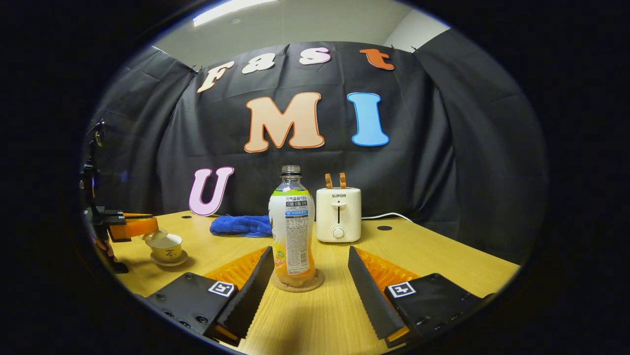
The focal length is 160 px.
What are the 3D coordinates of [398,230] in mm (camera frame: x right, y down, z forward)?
(223, 145, 363)

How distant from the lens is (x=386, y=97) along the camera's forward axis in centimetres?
49.4

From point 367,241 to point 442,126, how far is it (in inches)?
20.86

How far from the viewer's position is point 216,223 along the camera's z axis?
0.325 m

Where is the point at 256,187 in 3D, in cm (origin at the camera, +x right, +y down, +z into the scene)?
(-22.4, 2.4, 57.9)

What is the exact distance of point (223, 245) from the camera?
281 millimetres

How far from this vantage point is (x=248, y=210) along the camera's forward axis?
0.590 meters

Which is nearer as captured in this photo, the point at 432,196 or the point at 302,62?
the point at 432,196

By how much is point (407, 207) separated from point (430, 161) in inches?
8.04

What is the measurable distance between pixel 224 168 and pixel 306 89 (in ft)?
1.671

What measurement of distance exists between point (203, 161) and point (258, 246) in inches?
23.52

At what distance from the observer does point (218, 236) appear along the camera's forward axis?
1.063 feet

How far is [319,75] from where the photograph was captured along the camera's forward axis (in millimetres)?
545

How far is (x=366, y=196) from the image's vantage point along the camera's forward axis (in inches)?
19.93

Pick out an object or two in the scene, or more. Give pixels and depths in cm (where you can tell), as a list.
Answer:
- water bottle (291, 231)
- lid (150, 237)
- table (443, 261)
- coaster (316, 281): 17.0 cm
- teacup (167, 247)

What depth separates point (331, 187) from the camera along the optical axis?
0.395m
